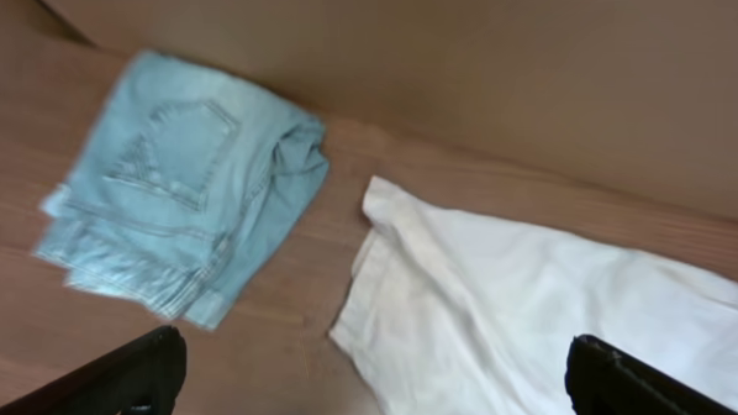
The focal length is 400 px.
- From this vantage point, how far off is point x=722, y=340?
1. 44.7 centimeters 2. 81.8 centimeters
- 1
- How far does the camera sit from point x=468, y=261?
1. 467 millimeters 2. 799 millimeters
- 1
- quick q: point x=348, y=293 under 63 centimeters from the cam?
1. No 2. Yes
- 2
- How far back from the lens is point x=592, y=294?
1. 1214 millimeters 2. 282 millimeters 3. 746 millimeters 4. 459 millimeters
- 4
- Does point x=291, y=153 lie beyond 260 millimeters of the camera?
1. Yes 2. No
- 1
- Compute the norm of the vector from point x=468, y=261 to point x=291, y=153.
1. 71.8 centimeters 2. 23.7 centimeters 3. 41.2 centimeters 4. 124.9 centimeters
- 2
